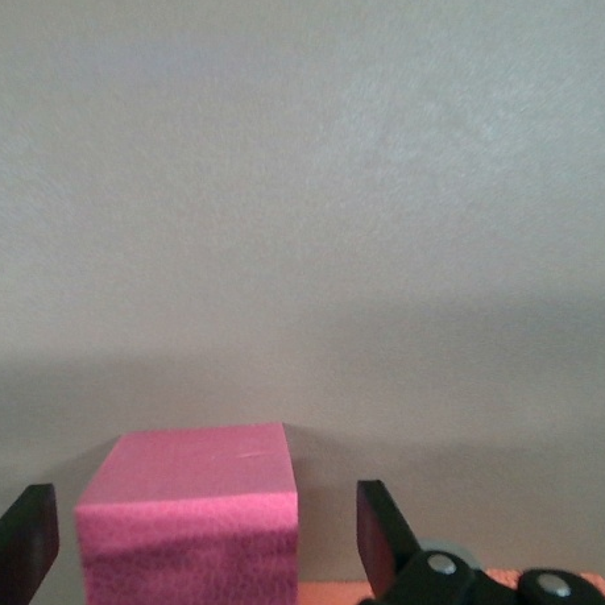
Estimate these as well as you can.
Prompt: What's the sideways correction so the jaws line up with the pink block at pixel x=189, y=512 in cm?
Response: Approximately 0.4 centimetres to the left.

